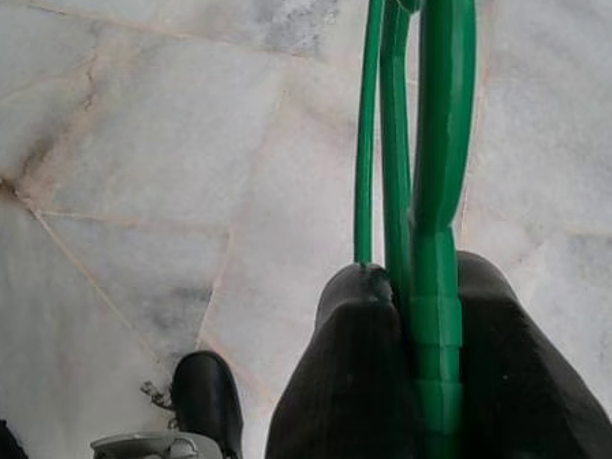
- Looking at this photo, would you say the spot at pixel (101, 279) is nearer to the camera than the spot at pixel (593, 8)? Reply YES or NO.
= YES.
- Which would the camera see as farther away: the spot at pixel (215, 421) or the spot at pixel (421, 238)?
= spot at pixel (215, 421)
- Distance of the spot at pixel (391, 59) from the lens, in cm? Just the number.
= 10
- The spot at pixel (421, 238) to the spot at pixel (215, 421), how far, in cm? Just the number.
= 58
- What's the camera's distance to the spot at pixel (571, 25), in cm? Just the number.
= 75
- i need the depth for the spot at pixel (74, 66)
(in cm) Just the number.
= 66
